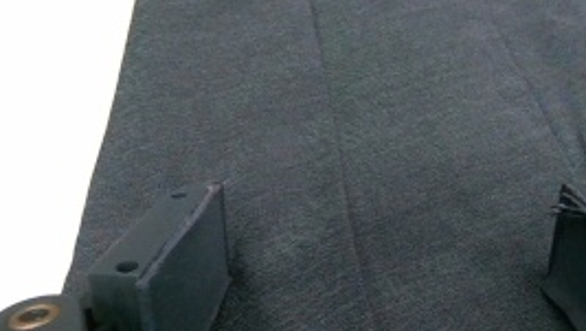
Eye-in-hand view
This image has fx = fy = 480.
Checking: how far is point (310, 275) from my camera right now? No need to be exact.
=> 113 millimeters
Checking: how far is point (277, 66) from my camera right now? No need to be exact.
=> 179 millimeters
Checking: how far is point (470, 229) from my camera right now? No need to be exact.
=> 127 millimeters
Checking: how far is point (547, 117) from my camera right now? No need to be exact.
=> 156 millimeters
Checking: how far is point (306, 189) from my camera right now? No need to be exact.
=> 139 millimeters
